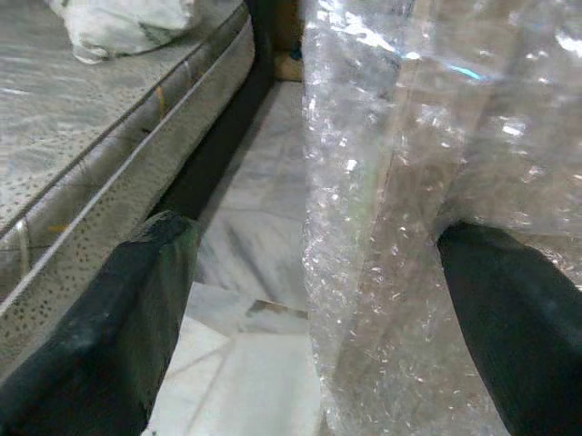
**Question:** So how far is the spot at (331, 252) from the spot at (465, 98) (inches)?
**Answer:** 2.2 inches

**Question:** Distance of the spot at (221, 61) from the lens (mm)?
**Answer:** 1047 millimeters

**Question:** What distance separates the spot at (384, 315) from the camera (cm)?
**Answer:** 11.5 centimeters

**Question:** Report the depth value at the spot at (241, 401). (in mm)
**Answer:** 758 millimeters

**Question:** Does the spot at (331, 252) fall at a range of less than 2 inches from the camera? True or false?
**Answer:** false

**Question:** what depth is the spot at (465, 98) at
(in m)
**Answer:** 0.069 meters

